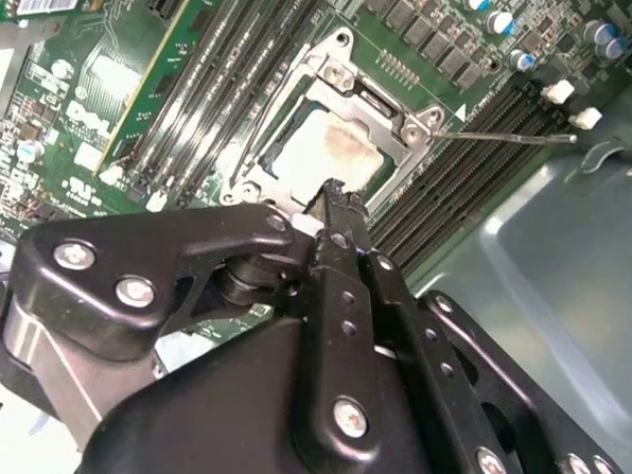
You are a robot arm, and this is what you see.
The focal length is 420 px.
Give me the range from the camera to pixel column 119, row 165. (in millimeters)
Somewhere near 189 millimeters.
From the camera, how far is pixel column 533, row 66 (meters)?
Around 0.185 meters.
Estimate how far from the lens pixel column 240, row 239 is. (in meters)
0.098 meters from the camera.
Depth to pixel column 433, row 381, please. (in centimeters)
Roughly 7.9 centimeters.
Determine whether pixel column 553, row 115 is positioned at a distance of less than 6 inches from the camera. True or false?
false
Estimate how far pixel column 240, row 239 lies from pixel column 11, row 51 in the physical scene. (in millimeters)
~149 millimeters
